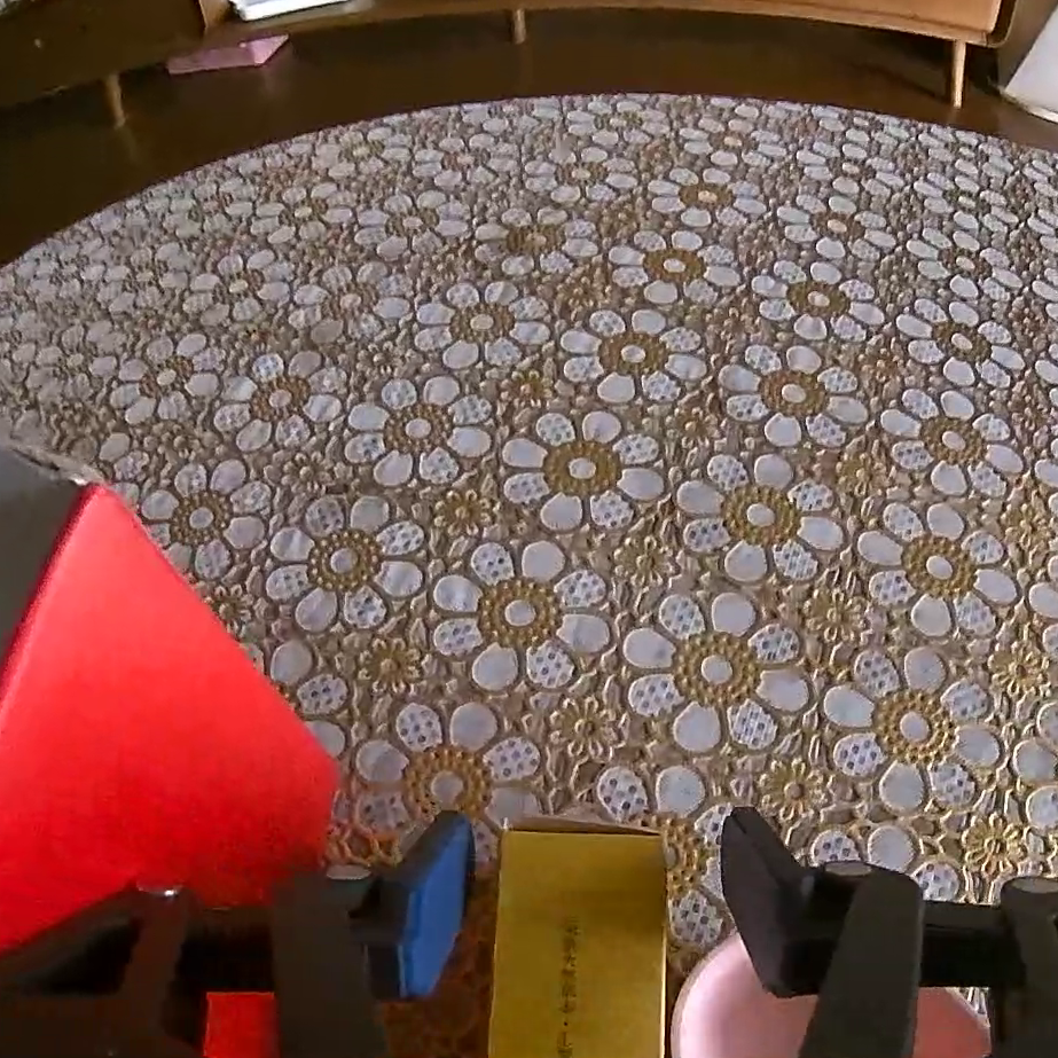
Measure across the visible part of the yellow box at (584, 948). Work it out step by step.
Real size ≈ 2.9 cm
Edge pixels: (493, 944), (666, 953)
Size in pixels = √((666 - 493)² + (953 - 944)²) = 173 px
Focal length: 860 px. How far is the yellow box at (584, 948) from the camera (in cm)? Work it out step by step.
Distance from the camera = focal length · real size / size in pixels = 860 · 2.9 / 173 = 14.4 cm
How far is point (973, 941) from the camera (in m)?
0.087
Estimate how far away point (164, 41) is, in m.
1.117
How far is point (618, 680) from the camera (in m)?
0.197
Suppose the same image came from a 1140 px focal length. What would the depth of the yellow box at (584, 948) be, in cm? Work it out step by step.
Distance from the camera = focal length · real size / size in pixels = 1140 · 2.9 / 173 = 19.1 cm
